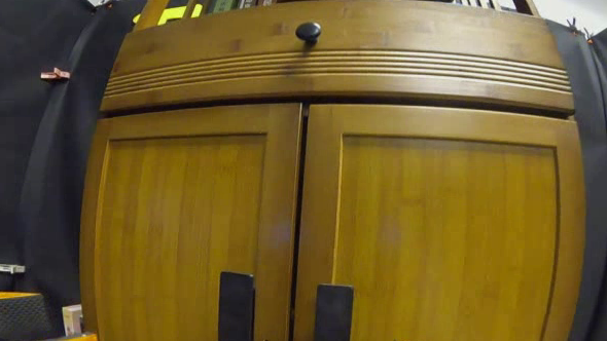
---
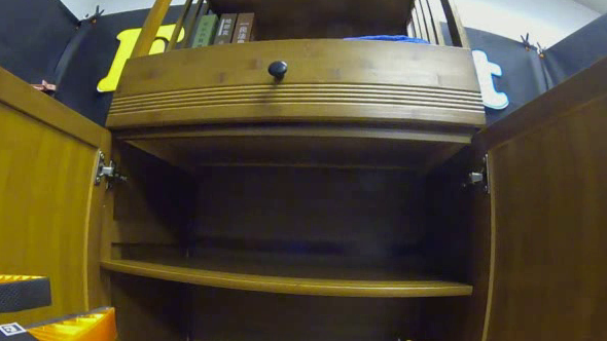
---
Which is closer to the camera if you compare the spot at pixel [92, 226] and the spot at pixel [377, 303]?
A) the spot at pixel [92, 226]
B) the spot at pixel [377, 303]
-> A
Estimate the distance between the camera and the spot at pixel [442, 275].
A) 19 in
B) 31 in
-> A
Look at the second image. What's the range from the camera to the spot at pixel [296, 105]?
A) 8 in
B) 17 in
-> B
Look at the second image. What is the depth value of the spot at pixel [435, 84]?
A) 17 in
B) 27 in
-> A
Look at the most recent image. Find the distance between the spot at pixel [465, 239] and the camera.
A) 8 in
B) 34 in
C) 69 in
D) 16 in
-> D
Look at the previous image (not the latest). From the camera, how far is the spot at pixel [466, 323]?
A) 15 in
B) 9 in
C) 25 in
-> B
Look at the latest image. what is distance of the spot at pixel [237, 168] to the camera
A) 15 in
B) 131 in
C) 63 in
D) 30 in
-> D
